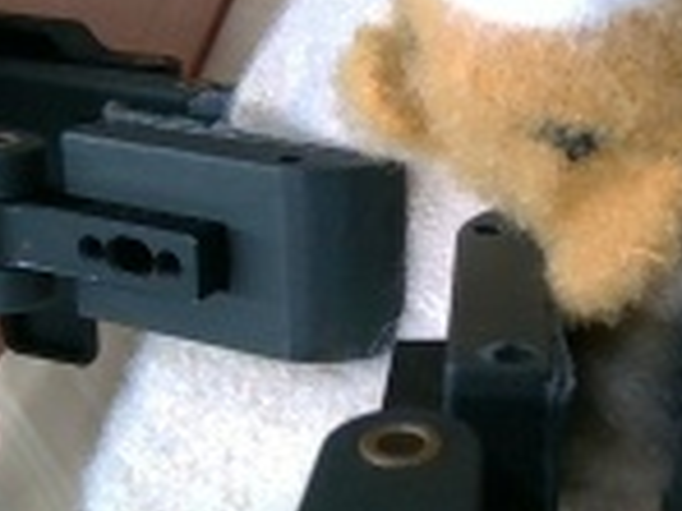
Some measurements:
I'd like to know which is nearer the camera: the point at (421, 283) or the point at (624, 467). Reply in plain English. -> Between the point at (624, 467) and the point at (421, 283), the nearer to the camera turns out to be the point at (624, 467).
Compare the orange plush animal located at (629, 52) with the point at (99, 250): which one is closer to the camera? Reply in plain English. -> Of the orange plush animal located at (629, 52) and the point at (99, 250), the camera is closer to the orange plush animal located at (629, 52).
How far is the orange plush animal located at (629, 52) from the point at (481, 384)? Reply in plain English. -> A string stretched from the orange plush animal located at (629, 52) to the point at (481, 384) would measure 0.034 metres.
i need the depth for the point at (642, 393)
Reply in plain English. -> The distance between the lens and the point at (642, 393) is 0.089 metres.
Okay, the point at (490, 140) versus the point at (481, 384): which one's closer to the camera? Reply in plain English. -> Depth-wise, of the point at (490, 140) and the point at (481, 384), the nearer is the point at (481, 384).
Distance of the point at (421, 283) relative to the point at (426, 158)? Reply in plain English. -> The actual distance between the point at (426, 158) and the point at (421, 283) is close to 0.015 metres.
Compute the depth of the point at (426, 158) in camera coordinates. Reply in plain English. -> The point at (426, 158) lies at roughly 0.116 metres from the camera.
